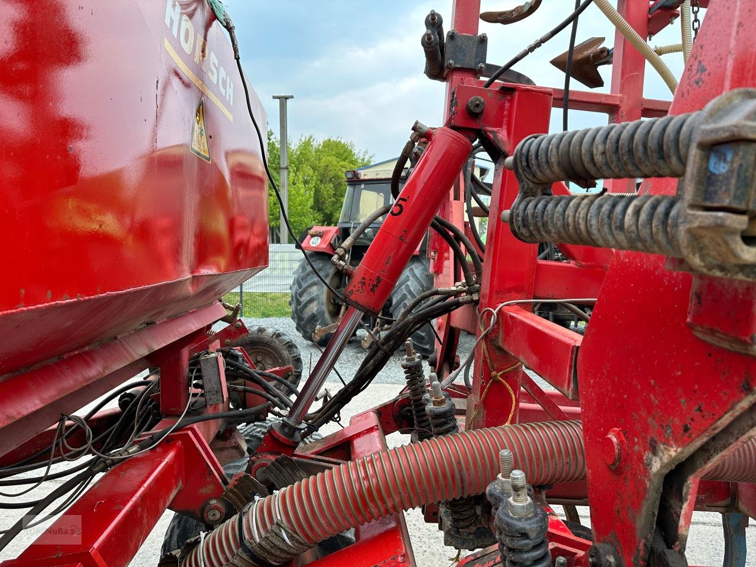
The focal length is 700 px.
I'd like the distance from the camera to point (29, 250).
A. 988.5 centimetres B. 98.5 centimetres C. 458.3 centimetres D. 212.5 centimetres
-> B
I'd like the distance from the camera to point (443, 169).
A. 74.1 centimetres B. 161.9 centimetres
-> B
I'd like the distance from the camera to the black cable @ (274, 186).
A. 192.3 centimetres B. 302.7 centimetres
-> A
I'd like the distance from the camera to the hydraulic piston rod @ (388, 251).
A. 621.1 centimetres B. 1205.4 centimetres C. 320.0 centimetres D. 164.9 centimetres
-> D
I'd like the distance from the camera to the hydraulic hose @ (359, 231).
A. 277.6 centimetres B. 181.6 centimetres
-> B
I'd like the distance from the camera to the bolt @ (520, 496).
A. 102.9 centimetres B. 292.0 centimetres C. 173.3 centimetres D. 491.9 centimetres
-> A
